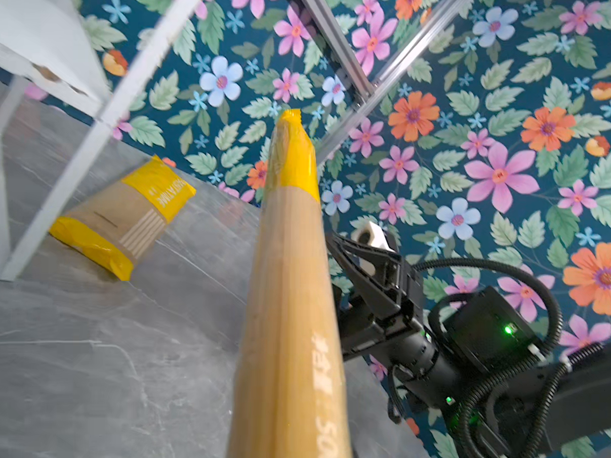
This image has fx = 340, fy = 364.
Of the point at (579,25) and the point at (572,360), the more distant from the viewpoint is the point at (579,25).
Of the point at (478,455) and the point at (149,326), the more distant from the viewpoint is the point at (149,326).
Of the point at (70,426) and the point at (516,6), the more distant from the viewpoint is the point at (516,6).
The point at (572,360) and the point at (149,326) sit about 41.8 centimeters from each other.
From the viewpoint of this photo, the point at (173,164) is 72.8 centimeters away.
